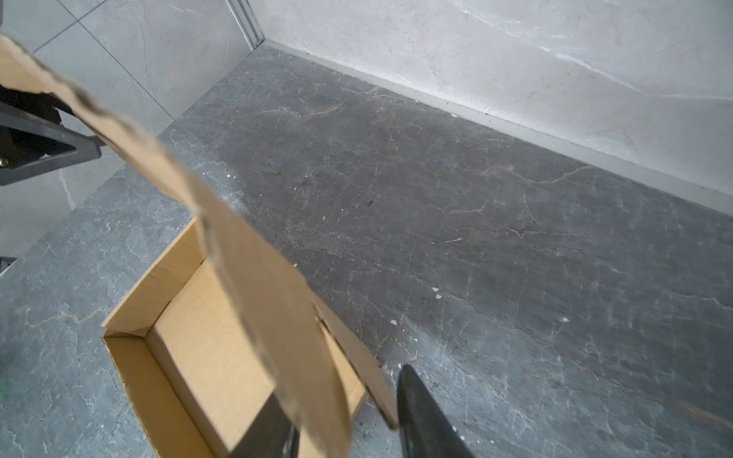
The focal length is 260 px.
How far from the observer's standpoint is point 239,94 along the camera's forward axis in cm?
54.1

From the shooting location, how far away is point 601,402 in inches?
7.86

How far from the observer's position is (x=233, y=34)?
2.093ft

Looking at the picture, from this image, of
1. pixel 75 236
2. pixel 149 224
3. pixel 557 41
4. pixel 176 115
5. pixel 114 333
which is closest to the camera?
pixel 557 41

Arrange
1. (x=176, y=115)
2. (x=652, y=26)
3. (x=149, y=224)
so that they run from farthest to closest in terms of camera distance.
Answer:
(x=176, y=115) → (x=149, y=224) → (x=652, y=26)

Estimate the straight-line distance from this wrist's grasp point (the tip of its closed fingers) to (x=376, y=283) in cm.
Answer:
19.5

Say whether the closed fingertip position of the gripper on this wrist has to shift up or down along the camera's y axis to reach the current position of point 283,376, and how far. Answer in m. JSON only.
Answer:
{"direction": "up", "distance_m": 0.017}

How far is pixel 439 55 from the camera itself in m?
0.355

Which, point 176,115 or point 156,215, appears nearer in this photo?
point 156,215

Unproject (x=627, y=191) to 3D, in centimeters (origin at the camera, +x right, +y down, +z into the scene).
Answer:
(27.9, -3.7, 25.9)

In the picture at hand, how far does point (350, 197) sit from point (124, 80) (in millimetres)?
572

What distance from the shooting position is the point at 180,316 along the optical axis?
1.089ft

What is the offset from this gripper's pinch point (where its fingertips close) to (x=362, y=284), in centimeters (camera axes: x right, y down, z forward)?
(1.5, 0.7, 19.7)

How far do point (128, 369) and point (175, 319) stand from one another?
66 mm

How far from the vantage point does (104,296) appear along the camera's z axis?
39.1 cm

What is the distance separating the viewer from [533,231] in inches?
10.49

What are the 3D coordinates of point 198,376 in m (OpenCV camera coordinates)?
(-0.171, 0.155, 0.293)

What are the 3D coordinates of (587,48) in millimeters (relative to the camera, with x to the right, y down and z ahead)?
(228, -163, 247)

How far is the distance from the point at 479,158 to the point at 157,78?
68.7 centimetres

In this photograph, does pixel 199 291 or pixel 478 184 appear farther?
pixel 199 291

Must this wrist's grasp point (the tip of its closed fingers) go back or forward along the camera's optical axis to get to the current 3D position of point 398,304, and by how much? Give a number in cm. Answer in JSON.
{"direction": "forward", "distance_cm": 17.7}

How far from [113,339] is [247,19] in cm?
67.7

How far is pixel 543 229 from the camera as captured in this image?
26.5cm

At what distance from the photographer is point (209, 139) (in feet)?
1.632

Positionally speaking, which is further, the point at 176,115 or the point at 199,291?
the point at 176,115

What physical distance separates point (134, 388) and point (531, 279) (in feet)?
1.340

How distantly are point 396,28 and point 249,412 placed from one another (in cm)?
49.1
